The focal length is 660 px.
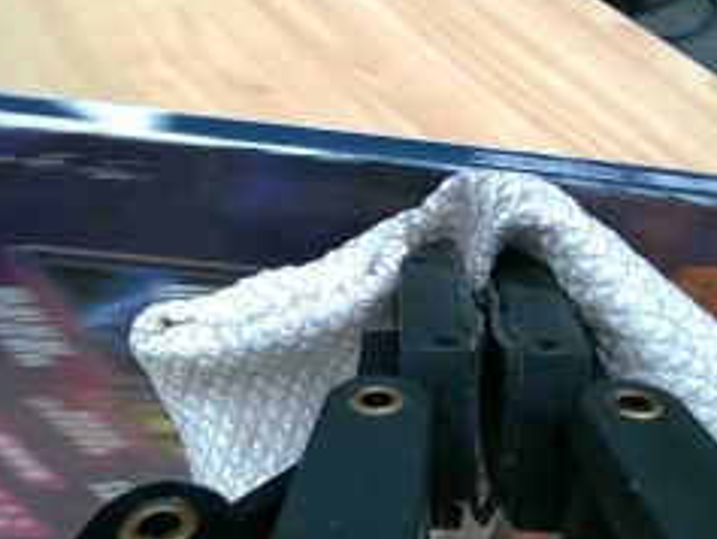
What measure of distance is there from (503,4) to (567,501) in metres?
0.43

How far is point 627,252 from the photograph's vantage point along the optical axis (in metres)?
0.09

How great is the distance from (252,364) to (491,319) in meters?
0.04

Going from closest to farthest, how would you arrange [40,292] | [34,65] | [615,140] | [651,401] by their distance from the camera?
[651,401]
[40,292]
[615,140]
[34,65]

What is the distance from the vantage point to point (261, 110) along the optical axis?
37.8cm

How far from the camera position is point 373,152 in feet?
0.32

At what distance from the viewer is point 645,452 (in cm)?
6.1

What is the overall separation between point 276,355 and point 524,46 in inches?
14.46

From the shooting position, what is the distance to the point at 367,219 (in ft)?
0.35

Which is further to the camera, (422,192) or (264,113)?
(264,113)

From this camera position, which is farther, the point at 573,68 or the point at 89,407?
the point at 573,68

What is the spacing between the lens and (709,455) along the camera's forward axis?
0.06 metres

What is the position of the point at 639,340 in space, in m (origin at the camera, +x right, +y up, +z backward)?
(0.039, -0.010, -0.087)

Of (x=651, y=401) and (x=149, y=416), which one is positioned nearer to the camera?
(x=651, y=401)

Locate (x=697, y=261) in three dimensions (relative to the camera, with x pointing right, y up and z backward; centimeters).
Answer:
(5.8, 0.1, -10.8)

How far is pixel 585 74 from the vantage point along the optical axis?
1.310ft

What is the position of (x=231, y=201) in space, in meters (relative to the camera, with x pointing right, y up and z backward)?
(-0.019, 0.010, -0.100)

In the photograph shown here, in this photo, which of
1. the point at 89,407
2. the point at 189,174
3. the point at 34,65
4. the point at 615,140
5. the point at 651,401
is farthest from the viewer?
the point at 34,65

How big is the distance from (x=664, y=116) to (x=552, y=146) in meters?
0.08

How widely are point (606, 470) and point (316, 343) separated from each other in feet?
0.17

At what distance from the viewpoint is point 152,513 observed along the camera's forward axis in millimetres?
62

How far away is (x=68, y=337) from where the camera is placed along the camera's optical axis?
0.446ft

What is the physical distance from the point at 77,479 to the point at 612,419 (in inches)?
6.86
